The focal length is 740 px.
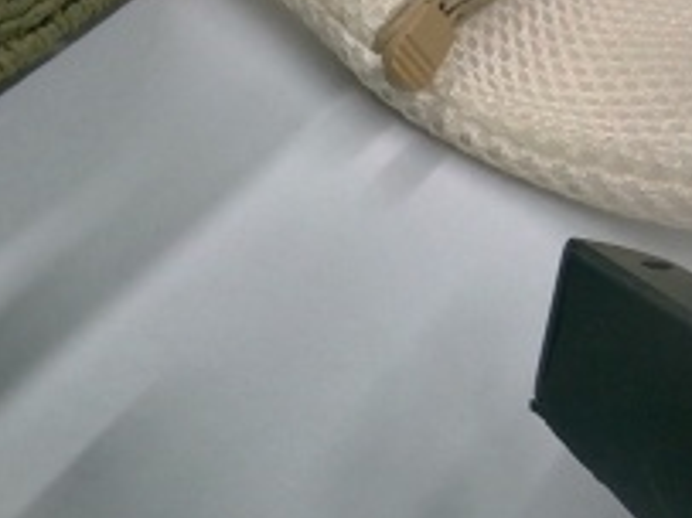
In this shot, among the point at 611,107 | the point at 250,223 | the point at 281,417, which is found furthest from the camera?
the point at 611,107

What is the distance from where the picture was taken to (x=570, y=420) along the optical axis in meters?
0.098

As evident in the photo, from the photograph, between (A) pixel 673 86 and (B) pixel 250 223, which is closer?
(B) pixel 250 223

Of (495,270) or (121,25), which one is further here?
(121,25)

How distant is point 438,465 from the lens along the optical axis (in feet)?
0.391

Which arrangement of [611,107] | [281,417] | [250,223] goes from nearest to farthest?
[281,417]
[250,223]
[611,107]

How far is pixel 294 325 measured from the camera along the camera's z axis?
0.423 feet

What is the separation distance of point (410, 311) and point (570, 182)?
43mm

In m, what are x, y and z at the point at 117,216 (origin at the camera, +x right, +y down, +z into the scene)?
(-0.043, -0.008, 0.136)

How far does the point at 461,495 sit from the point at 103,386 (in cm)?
6.0

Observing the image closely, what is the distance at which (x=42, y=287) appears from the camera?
125 millimetres

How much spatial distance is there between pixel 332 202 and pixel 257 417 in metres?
0.046

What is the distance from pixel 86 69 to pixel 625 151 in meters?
0.109

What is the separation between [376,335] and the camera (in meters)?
0.130

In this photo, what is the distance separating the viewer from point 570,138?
154 mm

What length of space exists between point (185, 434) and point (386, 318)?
4.1 centimetres

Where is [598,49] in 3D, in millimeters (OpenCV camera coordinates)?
(51, -44, 172)

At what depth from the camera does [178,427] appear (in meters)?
0.116

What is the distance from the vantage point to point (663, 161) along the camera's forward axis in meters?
0.150

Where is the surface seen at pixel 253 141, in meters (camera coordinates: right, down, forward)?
(-0.019, -0.024, 0.150)

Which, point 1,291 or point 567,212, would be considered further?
point 567,212

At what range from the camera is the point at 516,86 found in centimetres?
16.1

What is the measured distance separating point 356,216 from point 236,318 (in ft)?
0.103
